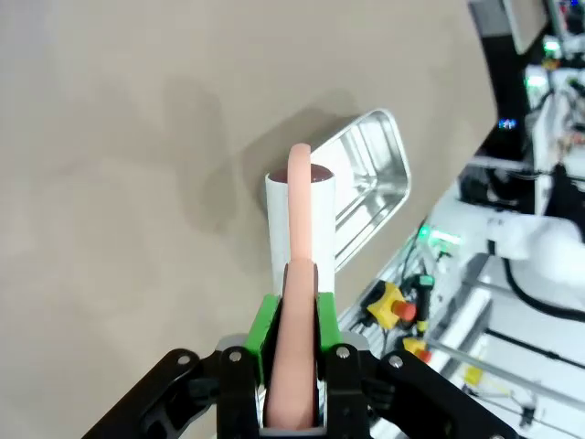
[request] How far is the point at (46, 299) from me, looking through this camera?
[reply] ~8.9 inches
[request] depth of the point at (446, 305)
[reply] ~37.9 inches
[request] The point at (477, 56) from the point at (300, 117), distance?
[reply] ~21.0 inches
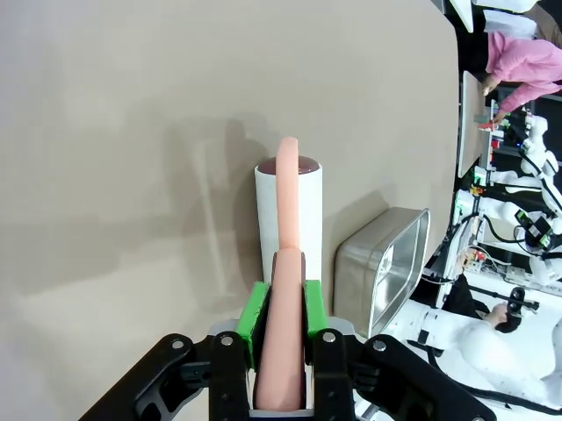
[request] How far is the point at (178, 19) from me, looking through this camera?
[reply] ~5.8 inches
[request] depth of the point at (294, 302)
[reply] ~5.1 inches
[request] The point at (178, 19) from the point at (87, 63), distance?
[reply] ~2.3 inches
